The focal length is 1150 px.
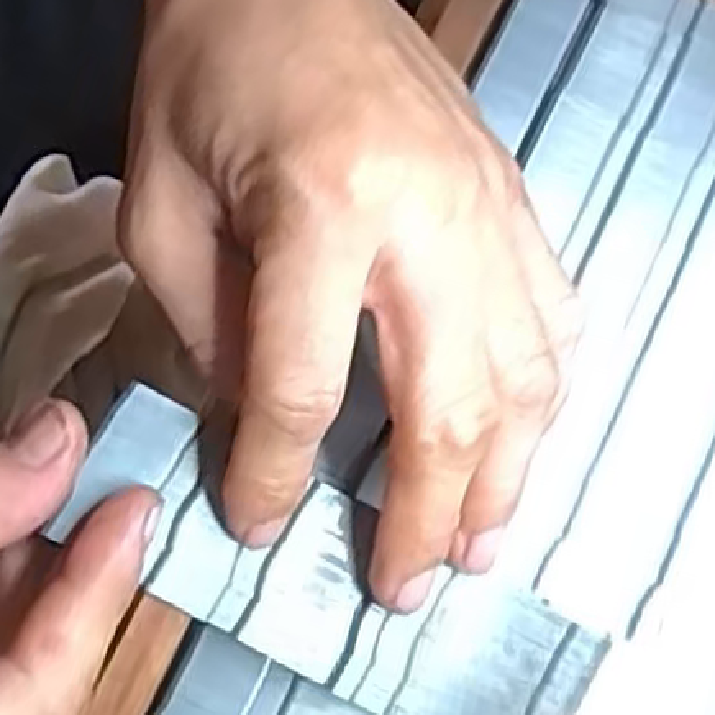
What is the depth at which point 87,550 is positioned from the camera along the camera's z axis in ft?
0.796

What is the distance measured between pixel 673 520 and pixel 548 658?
48mm

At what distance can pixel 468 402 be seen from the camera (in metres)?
0.237

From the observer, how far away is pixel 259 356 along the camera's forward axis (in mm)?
230

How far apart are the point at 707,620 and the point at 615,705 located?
1.25 inches

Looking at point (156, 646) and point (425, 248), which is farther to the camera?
point (156, 646)

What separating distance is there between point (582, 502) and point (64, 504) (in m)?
0.129

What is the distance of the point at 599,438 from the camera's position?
303 millimetres

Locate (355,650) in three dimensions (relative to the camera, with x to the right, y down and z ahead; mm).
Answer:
(-1, 67, 271)

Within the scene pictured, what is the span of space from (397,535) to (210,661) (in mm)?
64

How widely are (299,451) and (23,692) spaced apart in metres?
0.073

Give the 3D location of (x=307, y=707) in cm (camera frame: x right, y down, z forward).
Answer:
(-1.3, 8.4, 28.5)

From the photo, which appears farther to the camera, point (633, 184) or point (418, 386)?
point (633, 184)

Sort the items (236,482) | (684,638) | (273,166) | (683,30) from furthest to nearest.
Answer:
(683,30), (684,638), (236,482), (273,166)

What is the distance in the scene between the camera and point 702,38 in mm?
332

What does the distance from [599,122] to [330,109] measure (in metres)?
0.122

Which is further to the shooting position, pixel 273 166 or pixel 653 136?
pixel 653 136

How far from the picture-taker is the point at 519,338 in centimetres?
24.8

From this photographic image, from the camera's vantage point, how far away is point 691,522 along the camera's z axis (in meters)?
0.303

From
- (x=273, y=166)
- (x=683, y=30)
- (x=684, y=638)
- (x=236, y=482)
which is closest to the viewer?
(x=273, y=166)

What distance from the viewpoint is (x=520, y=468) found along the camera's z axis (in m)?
0.262

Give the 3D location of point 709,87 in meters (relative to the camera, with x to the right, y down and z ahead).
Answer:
(0.099, -0.076, 0.328)

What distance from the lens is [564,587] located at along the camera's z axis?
0.295m
